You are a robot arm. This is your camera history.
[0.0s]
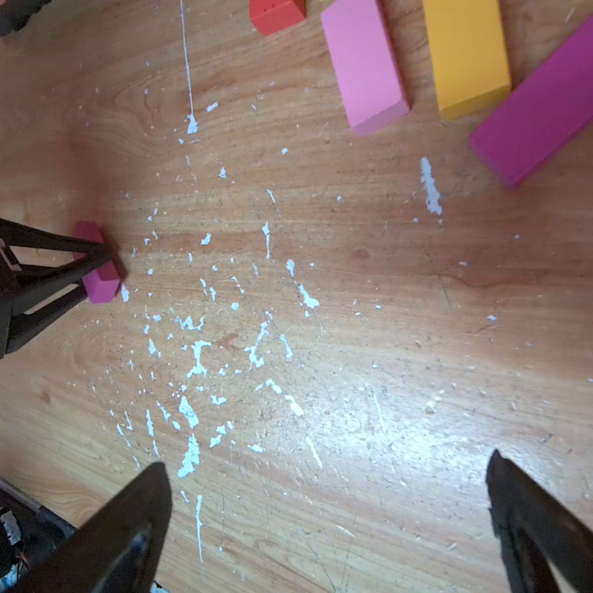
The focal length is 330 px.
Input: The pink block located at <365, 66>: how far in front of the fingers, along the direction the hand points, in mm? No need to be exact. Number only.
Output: 132
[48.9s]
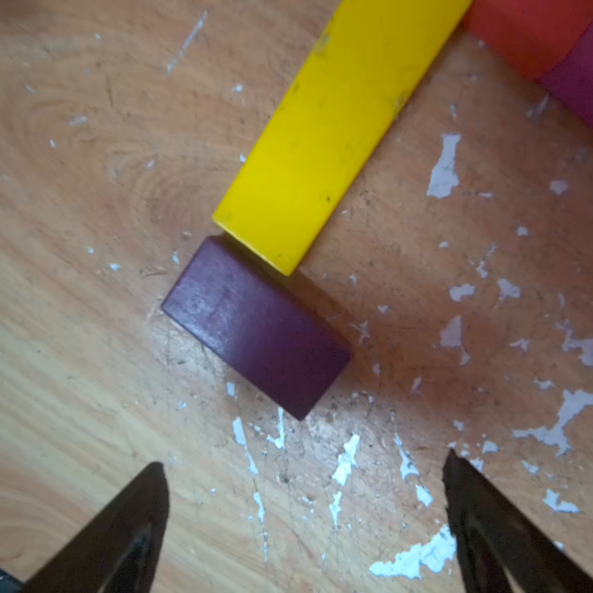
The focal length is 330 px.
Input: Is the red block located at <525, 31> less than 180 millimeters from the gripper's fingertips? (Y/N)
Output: Y
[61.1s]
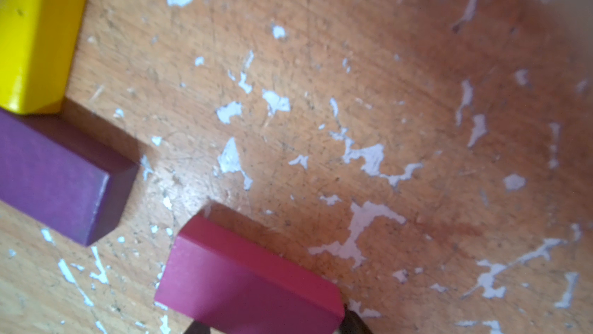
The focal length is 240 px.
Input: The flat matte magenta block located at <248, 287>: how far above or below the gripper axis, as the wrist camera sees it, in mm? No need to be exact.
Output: 26 up
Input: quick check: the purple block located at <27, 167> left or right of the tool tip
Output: left
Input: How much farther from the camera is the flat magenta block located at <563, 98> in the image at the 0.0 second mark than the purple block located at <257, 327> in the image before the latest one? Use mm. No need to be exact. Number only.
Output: 21
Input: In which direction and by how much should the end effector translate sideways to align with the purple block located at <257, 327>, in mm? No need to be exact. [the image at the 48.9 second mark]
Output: 17 left
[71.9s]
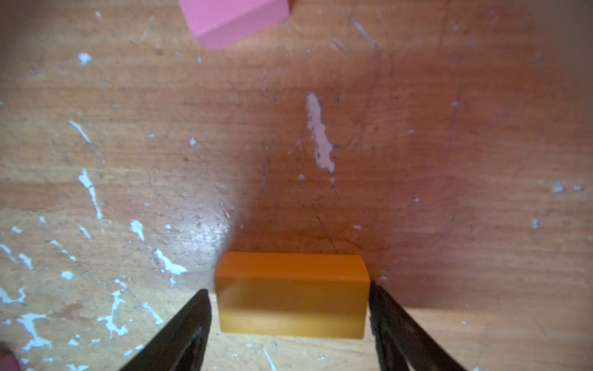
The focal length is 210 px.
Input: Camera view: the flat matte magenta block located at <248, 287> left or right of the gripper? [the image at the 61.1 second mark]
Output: left
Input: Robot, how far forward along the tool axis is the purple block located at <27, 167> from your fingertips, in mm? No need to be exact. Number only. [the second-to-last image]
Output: 6
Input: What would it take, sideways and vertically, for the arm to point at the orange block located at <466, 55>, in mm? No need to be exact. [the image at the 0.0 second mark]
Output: 58 right / 108 up
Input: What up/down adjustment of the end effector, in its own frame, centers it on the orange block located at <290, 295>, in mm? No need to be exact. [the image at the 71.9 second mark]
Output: 13 up
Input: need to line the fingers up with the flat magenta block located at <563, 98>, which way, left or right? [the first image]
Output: right
